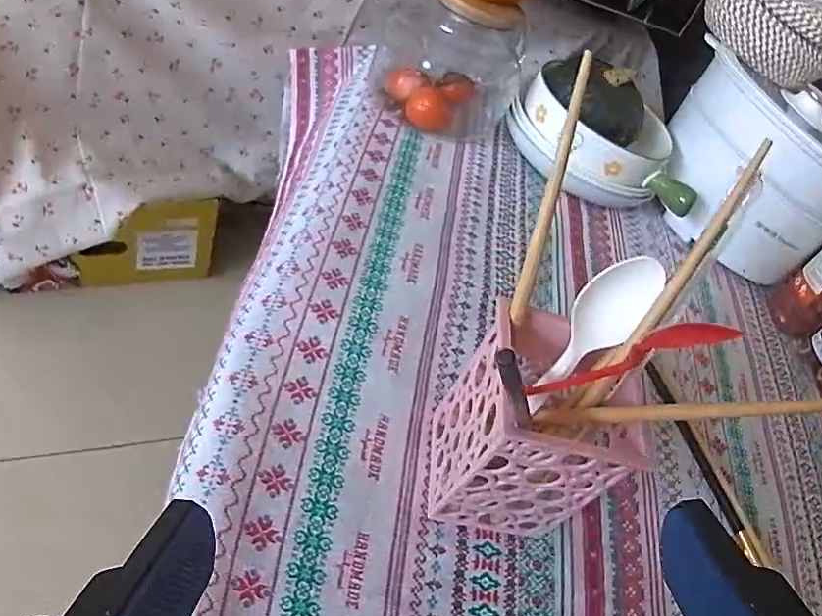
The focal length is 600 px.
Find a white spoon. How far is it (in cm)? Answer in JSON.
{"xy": [619, 292], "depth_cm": 27.9}
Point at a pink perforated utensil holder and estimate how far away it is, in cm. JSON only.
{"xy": [494, 474], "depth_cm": 27.2}
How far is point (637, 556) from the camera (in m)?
0.347
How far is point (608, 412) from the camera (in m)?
0.274
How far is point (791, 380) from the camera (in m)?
0.541
